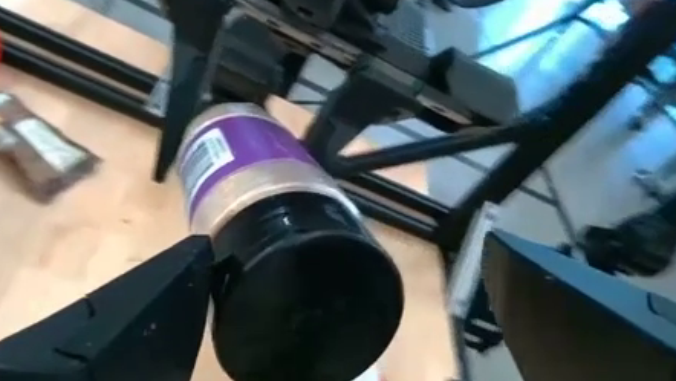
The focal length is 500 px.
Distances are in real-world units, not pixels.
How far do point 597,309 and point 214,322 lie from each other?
0.223ft

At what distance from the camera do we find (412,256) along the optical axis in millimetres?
670

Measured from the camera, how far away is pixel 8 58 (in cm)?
51.5

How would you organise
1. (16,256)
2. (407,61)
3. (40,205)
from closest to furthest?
(407,61), (16,256), (40,205)

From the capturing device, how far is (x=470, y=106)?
7.60 inches

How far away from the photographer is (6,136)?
448 millimetres

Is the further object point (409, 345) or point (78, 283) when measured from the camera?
point (409, 345)

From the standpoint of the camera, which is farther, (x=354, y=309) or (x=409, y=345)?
(x=409, y=345)

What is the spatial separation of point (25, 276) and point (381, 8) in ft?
1.227

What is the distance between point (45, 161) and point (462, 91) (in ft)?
1.399

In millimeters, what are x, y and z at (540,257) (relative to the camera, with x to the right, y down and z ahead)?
(36, 12, 93)

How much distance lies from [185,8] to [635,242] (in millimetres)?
731

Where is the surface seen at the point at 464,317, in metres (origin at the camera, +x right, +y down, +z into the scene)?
(0.157, 0.159, 0.648)

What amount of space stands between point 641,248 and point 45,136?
2.496 ft

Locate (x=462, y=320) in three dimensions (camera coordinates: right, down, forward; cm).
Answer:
(15.4, 16.2, 64.3)

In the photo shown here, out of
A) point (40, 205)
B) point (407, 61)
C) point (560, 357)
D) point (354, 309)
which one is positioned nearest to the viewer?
point (560, 357)

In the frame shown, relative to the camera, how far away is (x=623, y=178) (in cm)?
362.3

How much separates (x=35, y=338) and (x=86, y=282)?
0.407 m

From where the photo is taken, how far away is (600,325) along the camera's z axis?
2.95 inches

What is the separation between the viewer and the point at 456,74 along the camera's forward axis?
191mm

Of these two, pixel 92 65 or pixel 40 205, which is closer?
pixel 40 205

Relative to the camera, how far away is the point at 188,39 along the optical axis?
17.8cm

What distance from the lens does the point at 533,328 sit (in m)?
0.092
